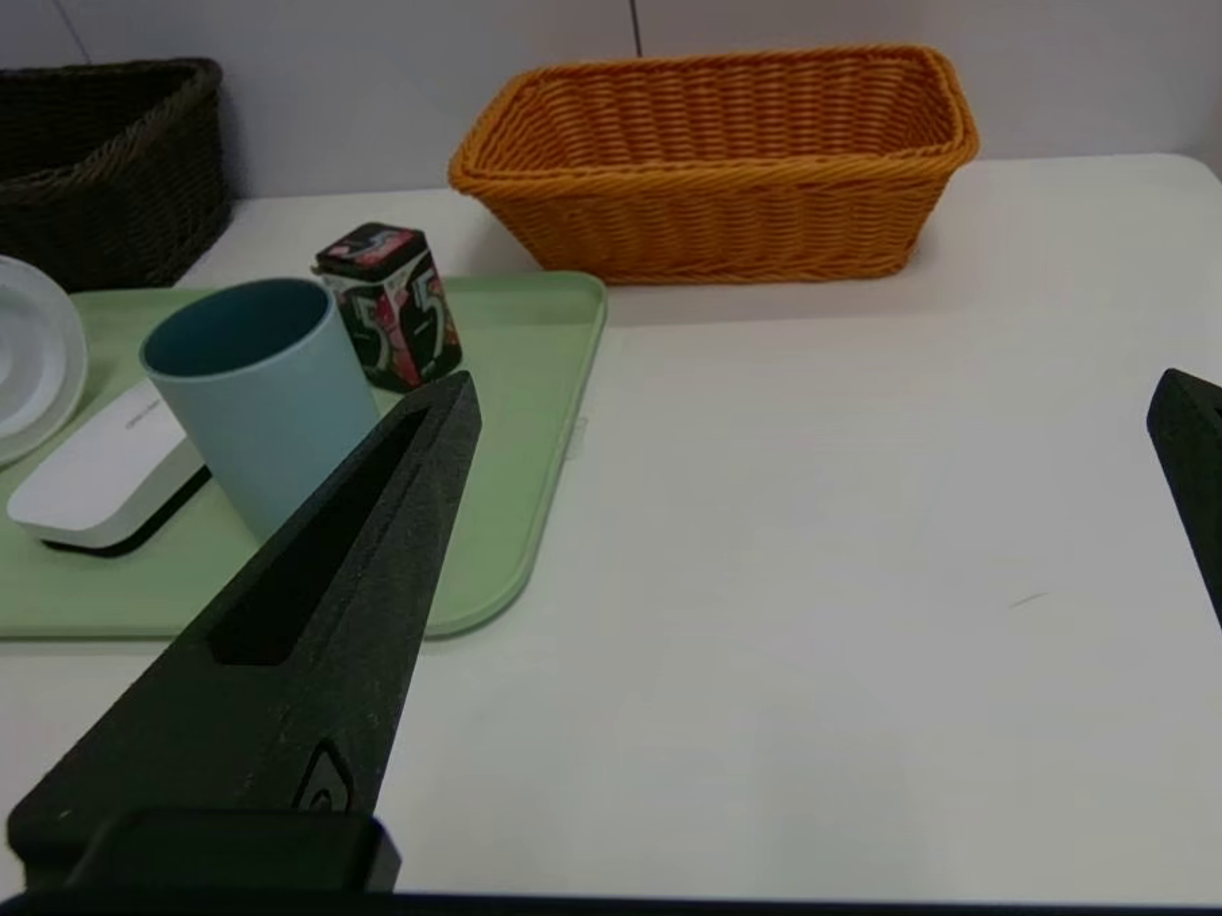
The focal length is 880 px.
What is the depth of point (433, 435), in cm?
10.3
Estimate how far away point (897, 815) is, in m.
0.277
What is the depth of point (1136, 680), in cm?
30.7
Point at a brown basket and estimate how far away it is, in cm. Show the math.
Location: (737, 166)
Opposite edges: (454, 186), (971, 155)
Size in pixels = sqrt((971 - 454)**2 + (186 - 155)**2) = 518 px
Physical size ~ 27.5 cm
Distance from the camera = focal length * physical size / size in pixels = 880 * 27.5 / 518 = 46.7 cm
